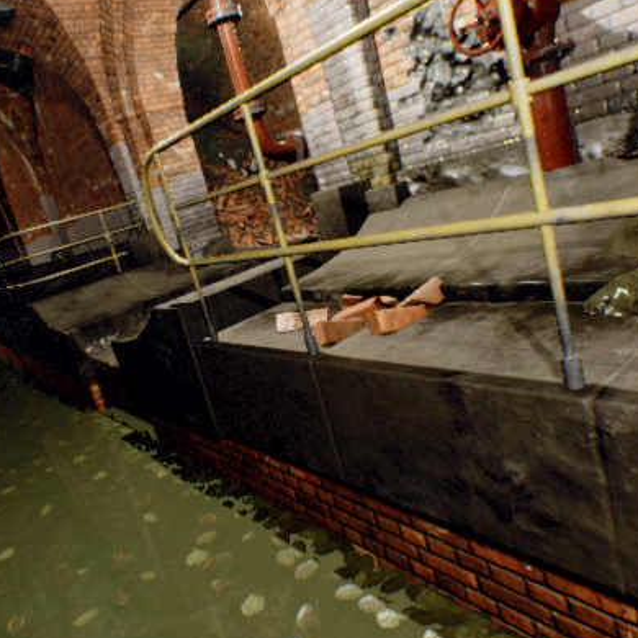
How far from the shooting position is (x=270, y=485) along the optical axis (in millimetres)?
3611

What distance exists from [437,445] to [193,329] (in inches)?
76.5

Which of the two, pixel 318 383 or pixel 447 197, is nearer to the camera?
pixel 318 383

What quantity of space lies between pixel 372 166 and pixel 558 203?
1704mm

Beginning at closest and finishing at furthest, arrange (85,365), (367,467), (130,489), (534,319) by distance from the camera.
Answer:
1. (534,319)
2. (367,467)
3. (85,365)
4. (130,489)

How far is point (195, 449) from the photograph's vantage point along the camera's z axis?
4407mm

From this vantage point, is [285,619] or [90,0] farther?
[90,0]

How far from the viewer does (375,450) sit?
254 cm

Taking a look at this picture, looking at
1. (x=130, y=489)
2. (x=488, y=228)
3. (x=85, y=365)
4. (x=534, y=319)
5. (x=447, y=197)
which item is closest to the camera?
(x=488, y=228)

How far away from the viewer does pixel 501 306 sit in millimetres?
2733

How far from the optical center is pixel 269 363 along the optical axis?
9.63 ft

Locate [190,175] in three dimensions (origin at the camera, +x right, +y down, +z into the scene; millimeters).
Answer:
(-2054, -2270, 7959)

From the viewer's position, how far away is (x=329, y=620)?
3.70 meters

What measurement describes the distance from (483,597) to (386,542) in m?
0.53

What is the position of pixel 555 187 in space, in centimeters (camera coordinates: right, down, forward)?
(145, -84, 351)

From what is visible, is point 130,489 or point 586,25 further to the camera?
point 130,489

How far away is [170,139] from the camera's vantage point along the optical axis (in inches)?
116

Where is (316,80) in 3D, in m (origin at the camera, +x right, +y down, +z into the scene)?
(-0.05, -2.21, 4.80)

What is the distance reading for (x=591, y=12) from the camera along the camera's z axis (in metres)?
3.33

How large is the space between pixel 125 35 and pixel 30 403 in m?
7.88

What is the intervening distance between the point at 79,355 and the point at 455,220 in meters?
4.69

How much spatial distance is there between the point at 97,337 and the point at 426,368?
522 cm

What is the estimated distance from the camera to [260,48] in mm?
11490
